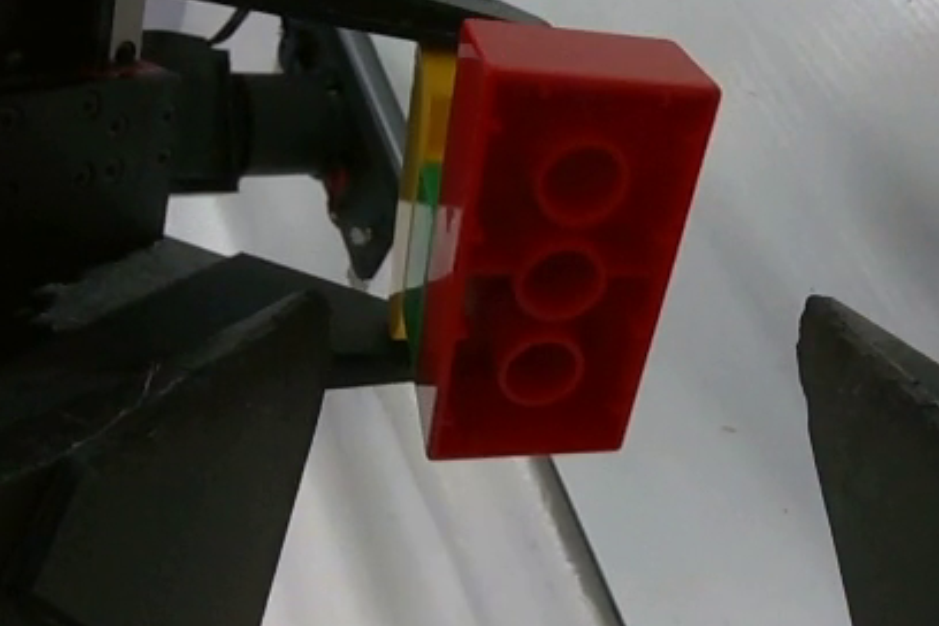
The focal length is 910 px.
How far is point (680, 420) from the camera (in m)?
0.348
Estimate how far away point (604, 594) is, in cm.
39.3
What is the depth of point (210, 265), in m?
0.196
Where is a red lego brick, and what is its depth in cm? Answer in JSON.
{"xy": [578, 130], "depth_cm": 11.4}
